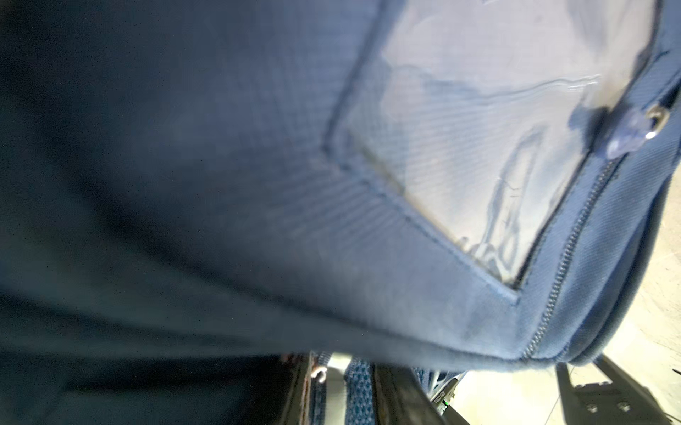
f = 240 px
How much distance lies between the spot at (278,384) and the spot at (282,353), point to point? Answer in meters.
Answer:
Around 0.011 meters.
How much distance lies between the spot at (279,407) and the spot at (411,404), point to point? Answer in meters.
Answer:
Around 0.035 meters.
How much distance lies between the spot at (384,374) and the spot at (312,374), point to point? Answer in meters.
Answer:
Around 0.029 meters.
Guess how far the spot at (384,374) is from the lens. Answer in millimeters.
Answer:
Around 71 millimeters.
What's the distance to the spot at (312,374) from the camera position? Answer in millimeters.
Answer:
Around 85 millimeters.
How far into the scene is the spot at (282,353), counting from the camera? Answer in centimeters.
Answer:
Around 8.0 centimeters.
